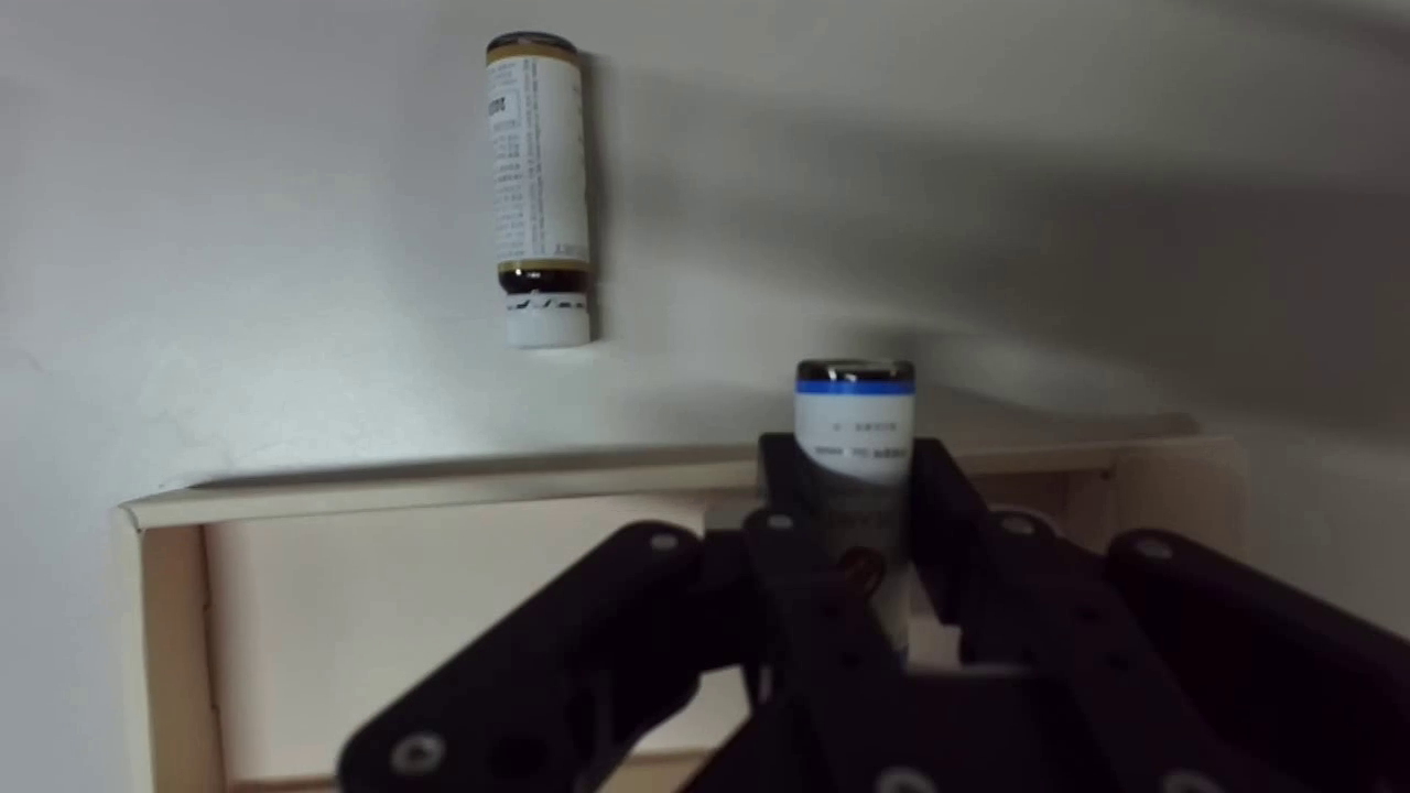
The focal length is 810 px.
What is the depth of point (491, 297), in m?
0.218
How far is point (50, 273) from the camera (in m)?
0.211
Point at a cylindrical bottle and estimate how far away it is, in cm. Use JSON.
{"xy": [531, 58], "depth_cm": 19.6}
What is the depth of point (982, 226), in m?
0.224
